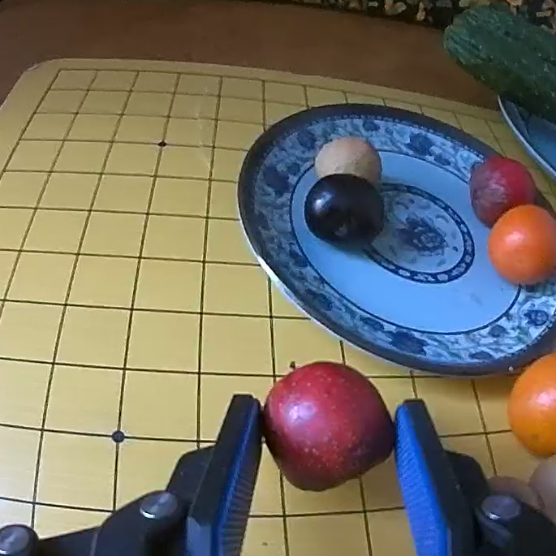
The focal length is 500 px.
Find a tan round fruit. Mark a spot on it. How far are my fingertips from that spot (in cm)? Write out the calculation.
Where the fingertips would meet: at (322, 413), depth ≈ 13.1 cm
Tan round fruit: at (351, 155), depth ≈ 19.0 cm
Forward = object depth − fingertip depth = 19.0 − 13.1 = 5.9 cm
Right of the fingertips ≈ 1.1 cm
Down from the fingertips ≈ -8.5 cm
Distance = √(forward² + right² + down²) = √(5.9² + 1.1² + (-8.5)²) = 10.4 cm
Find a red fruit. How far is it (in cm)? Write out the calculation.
Position in the image: (328, 426)
Opposite edges: (270, 451), (380, 396)
Span in the image = √((380 − 270)² + (451 − 396)²) = 123 px
Actual span ≈ 2.9 cm
Depth = focal length × actual span / span in the image = 500 × 2.9 / 123 = 11.8 cm
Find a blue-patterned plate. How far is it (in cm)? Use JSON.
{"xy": [423, 298], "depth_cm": 18.3}
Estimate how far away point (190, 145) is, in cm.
21.3
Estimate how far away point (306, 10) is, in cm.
35.3
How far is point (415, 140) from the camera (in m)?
0.24
